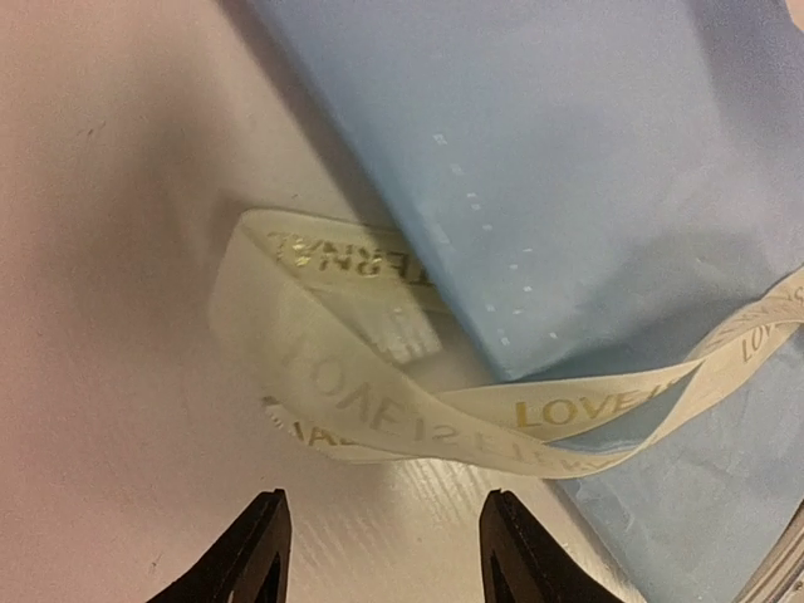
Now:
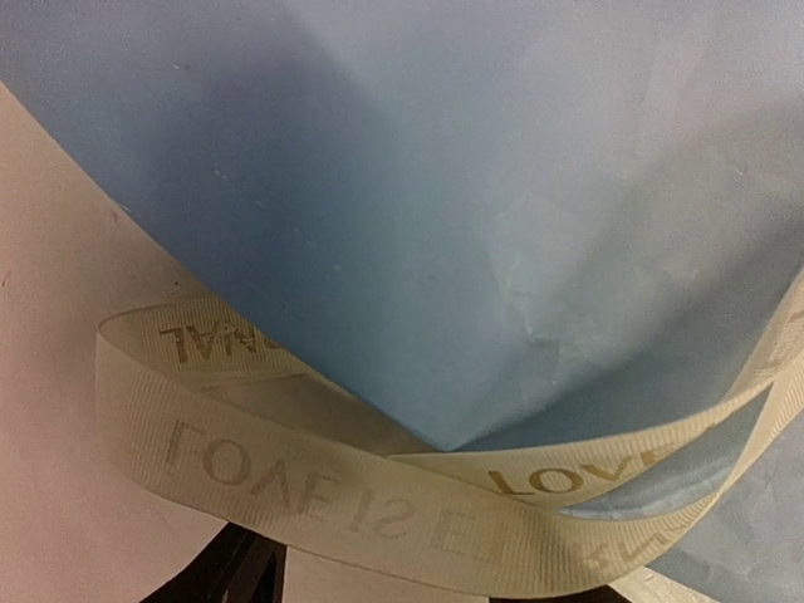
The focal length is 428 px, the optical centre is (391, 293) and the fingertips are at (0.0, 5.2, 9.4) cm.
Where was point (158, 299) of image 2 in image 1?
[273, 203]
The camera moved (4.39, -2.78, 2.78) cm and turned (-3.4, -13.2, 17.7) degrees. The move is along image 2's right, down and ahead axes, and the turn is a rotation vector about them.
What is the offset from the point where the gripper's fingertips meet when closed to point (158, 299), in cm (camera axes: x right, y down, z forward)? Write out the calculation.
Same point in image 1: (273, 203)
Lens distortion: too large to triangulate
Depth ≈ 10.1 cm
Right of the camera ≈ -6.1 cm
Down from the camera ≈ 0.2 cm
Offset = (right, down, depth) - fingertips = (-6.1, 0.2, 10.1) - (0.0, 5.2, 9.4) = (-6.1, -5.0, 0.7) cm
Between the fingers? no
